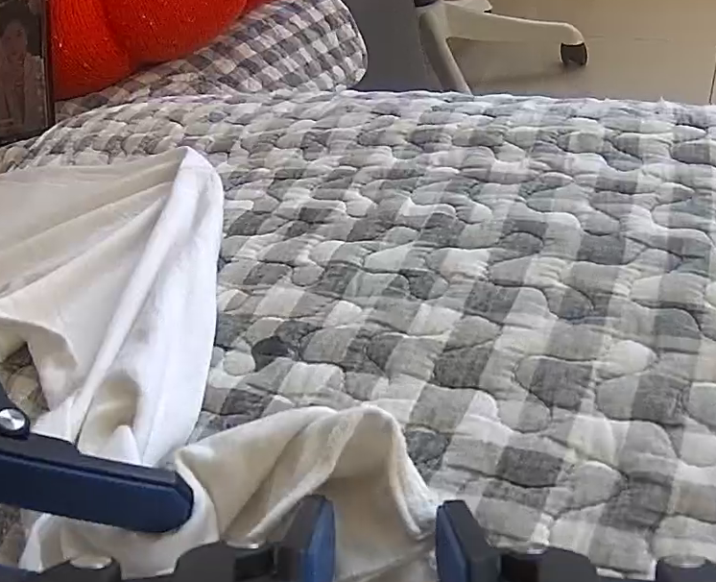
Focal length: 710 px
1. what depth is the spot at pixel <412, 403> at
Approx. 21.2 cm
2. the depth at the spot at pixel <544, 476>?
Approx. 18.0 cm
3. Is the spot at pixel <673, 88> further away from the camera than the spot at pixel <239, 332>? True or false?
True
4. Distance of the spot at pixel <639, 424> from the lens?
Approx. 18.6 cm
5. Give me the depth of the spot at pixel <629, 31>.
Approx. 141.5 cm
